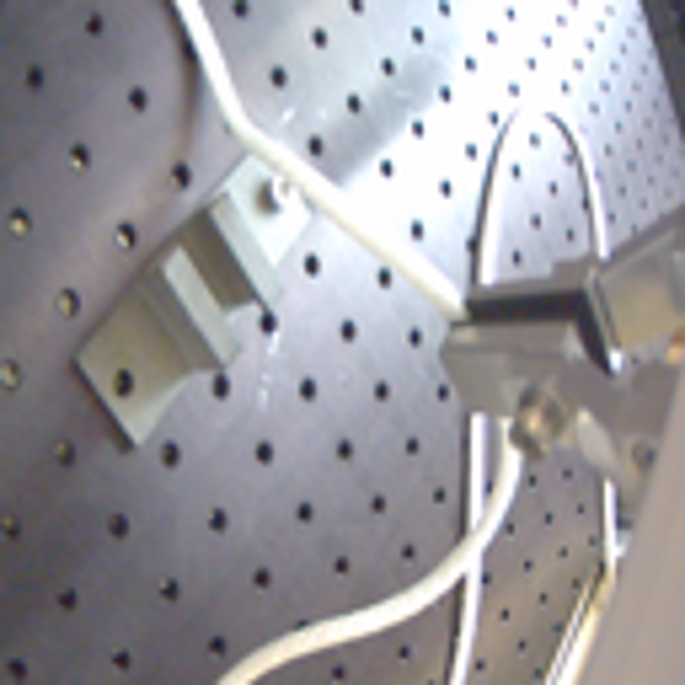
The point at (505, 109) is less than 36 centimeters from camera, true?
Yep
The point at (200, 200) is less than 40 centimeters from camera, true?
Yep
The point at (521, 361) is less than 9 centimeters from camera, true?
Nope
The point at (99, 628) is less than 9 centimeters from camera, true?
Nope
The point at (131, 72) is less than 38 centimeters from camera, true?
Yep
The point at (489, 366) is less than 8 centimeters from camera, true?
Nope
